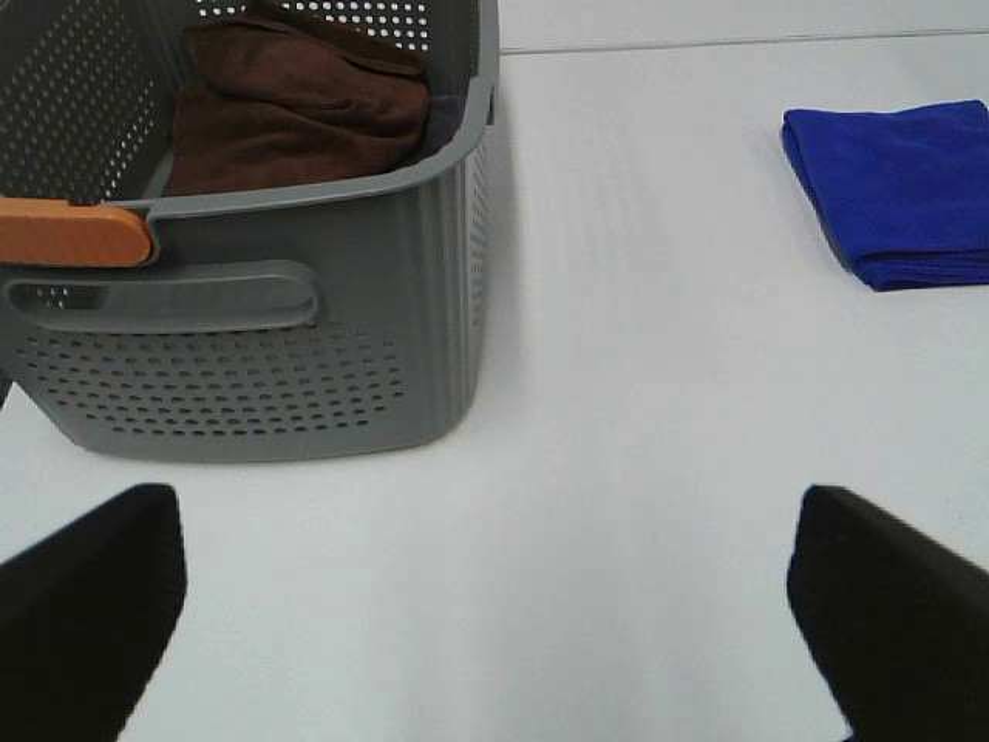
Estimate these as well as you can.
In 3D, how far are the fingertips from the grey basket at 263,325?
Approximately 206 mm.
